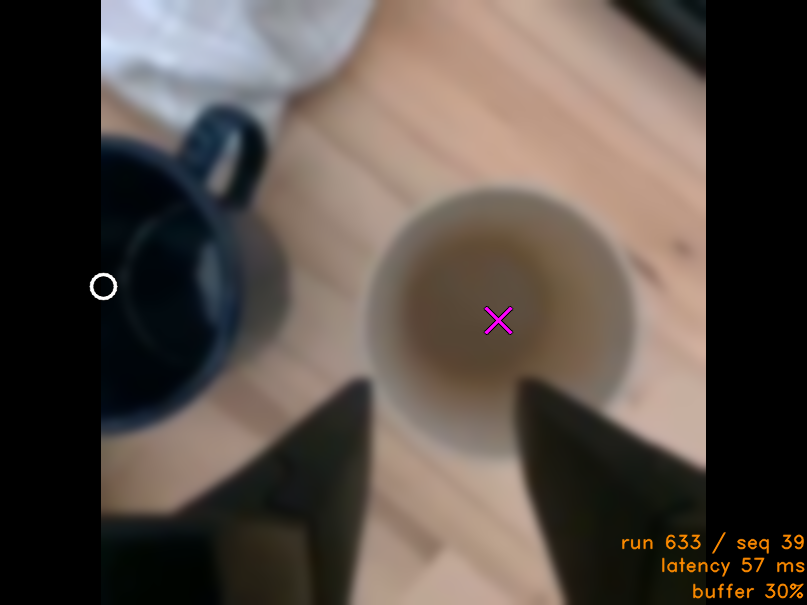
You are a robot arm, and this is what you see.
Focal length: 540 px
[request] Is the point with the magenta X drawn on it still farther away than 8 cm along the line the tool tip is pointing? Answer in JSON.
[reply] {"result": true}
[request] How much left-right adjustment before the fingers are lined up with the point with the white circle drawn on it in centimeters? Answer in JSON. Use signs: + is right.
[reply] {"right_cm": -14.9}
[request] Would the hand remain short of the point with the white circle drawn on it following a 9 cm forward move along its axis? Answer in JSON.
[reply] {"result": true}
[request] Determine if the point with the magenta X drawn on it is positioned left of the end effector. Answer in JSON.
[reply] {"result": false}
